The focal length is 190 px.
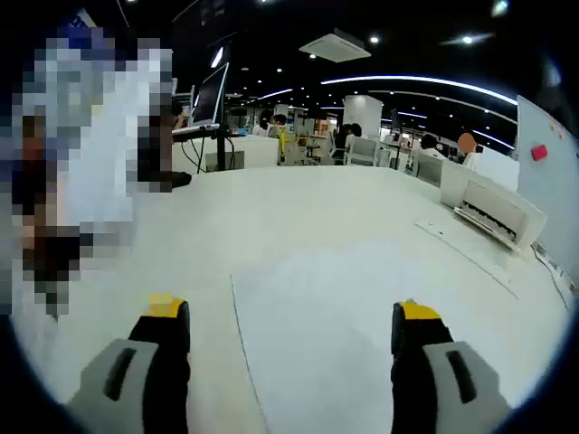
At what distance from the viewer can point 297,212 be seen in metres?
0.320

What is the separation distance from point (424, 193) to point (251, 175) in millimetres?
587

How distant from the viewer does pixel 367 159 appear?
2.848m

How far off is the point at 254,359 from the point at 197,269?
111mm

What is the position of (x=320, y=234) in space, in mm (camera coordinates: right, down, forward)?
(42, 21, 261)

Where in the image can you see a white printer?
(492, 212)

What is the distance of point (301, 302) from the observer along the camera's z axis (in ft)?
0.512

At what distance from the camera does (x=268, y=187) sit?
42.5 cm

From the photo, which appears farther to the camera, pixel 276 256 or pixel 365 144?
pixel 365 144

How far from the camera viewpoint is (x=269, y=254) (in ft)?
0.701

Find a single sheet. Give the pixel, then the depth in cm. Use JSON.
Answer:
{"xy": [361, 325], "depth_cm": 13.5}

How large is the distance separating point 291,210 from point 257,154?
1773 millimetres

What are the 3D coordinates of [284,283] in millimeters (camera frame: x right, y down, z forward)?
(-5, 62, 176)

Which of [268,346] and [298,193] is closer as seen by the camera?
[268,346]

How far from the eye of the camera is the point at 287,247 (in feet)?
0.755

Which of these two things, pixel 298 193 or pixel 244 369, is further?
pixel 298 193

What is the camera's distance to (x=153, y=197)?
337 millimetres

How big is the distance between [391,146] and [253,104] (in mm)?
4080

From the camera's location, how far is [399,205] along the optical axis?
1.318 ft
